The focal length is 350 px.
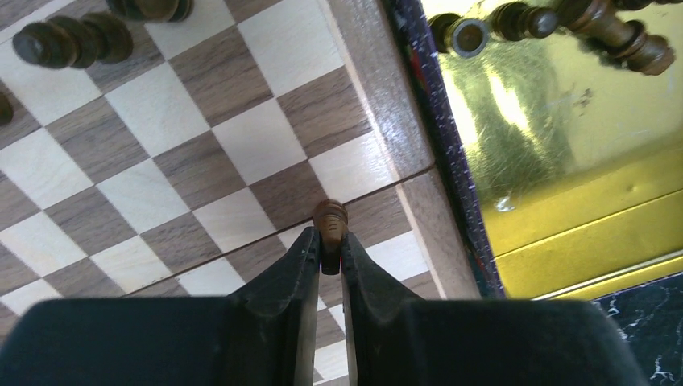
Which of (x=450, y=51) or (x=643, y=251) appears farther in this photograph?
(x=643, y=251)

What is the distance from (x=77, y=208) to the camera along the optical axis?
16.0 centimetres

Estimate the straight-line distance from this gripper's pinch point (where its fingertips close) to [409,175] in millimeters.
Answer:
47

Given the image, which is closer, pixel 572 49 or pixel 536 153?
pixel 572 49

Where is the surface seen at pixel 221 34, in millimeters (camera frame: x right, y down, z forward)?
(-42, -60, 129)

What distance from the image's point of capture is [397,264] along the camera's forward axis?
0.610 feet

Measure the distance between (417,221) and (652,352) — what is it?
0.263 metres

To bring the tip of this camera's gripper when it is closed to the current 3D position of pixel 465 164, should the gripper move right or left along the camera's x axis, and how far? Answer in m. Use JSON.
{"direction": "right", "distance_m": 0.051}

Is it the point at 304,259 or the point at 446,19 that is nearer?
the point at 304,259

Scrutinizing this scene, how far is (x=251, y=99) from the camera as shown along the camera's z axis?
5.54 inches

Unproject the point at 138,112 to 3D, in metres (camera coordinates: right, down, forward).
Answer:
(-0.080, -0.034, 0.141)

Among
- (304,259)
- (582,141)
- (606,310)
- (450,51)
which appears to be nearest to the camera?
(304,259)

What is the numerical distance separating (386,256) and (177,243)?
0.347ft

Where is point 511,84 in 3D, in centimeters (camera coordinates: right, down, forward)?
(8.3, -5.3, 16.3)

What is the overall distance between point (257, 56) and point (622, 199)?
0.698 feet

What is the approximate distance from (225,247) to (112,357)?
0.149 metres

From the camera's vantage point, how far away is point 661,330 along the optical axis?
0.264 metres

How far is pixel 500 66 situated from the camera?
15.9 centimetres

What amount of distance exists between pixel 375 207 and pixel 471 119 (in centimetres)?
6.4

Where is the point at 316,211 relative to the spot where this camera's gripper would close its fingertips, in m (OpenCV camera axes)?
(-0.006, -0.010, 0.015)

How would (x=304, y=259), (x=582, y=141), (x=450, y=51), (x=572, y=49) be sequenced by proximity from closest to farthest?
(x=304, y=259) → (x=450, y=51) → (x=572, y=49) → (x=582, y=141)

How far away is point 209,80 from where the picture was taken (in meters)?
0.136

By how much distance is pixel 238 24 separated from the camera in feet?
0.419

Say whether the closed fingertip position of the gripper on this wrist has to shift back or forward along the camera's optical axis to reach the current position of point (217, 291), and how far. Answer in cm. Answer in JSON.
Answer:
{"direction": "forward", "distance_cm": 3.8}

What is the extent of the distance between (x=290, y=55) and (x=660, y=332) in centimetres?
33.8

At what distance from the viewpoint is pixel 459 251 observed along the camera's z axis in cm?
18.4

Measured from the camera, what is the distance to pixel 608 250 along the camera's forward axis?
185 mm
